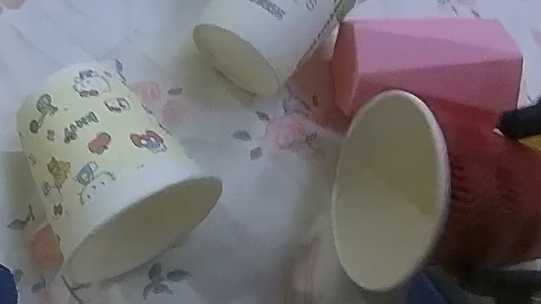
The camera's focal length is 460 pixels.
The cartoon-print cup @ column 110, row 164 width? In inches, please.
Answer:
2.3 inches
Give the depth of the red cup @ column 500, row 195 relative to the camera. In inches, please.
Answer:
6.4 inches
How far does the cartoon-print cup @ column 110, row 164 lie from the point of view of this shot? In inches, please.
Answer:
6.1 inches
